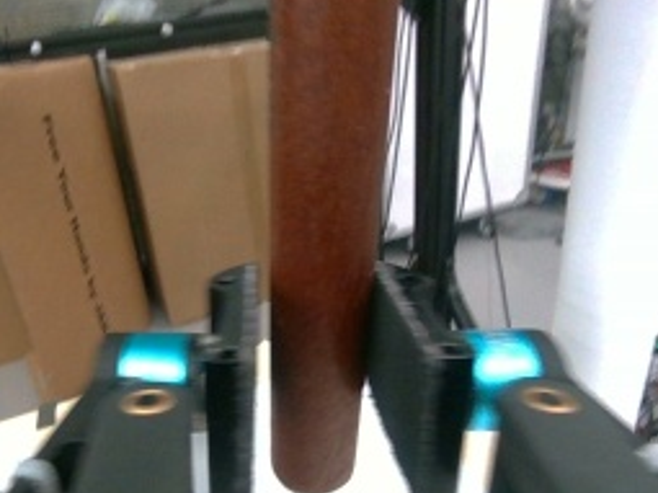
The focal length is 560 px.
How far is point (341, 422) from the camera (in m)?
0.104
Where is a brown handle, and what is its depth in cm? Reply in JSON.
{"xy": [334, 16], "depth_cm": 7.4}
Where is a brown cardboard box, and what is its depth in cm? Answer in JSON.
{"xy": [192, 94], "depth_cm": 178.2}
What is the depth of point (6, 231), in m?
1.345
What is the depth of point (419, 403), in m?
0.077
